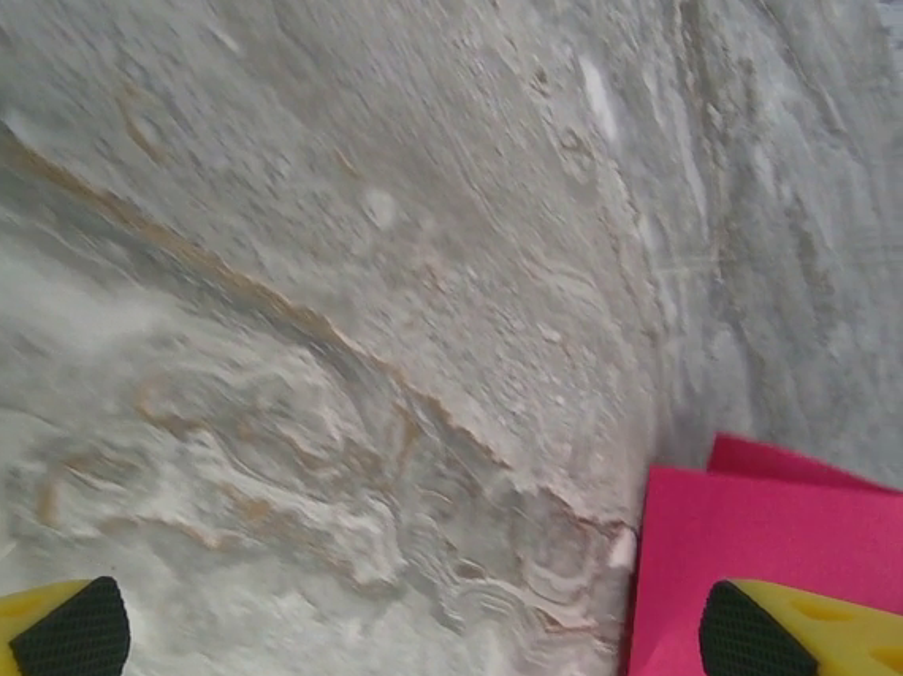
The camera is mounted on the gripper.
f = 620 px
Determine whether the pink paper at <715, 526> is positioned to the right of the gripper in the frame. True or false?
True.

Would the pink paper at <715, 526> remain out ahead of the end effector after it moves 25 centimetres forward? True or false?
False.

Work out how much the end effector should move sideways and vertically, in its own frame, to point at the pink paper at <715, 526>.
12.6 centimetres right / 9.3 centimetres down.

